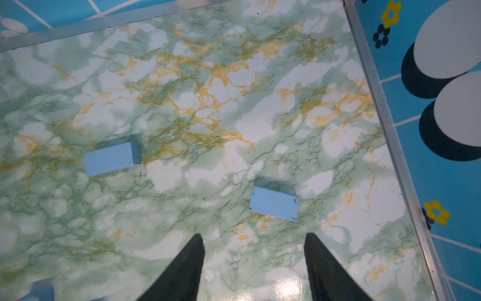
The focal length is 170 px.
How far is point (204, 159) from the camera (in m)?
0.232
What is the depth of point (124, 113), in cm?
23.7
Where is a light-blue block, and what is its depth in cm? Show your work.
Location: (119, 157)
Edge pixels: (109, 147), (115, 170)
Size in pixels = √((115 − 109)² + (170 − 147)²) = 24 px
True size ≈ 3.0 cm
Depth = focal length × true size ÷ size in pixels = 170 × 3.0 ÷ 24 = 21.2 cm
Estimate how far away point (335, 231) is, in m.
0.224
